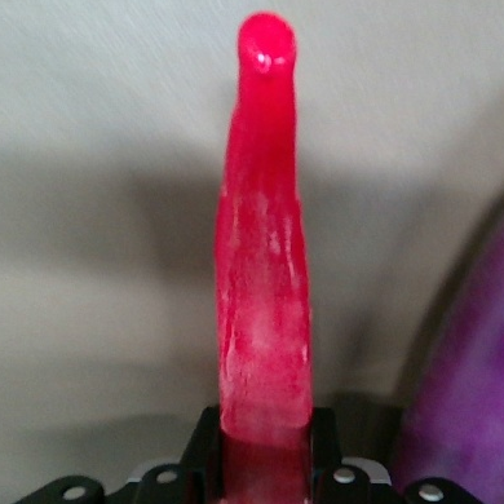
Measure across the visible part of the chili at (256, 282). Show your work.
Actual size ≈ 2.3 cm
Edges: (216, 283), (309, 282)
Size in the image = sqrt((309 - 216)^2 + (283 - 282)^2) = 93 px
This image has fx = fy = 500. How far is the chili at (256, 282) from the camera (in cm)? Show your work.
Distance from the camera = focal length * actual size / size in the image = 500 * 2.3 / 93 = 12.4 cm
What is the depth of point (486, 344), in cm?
13.5
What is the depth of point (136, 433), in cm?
15.5
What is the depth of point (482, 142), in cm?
15.2
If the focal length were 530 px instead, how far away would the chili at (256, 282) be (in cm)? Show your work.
Distance from the camera = focal length * actual size / size in the image = 530 * 2.3 / 93 = 13.1 cm
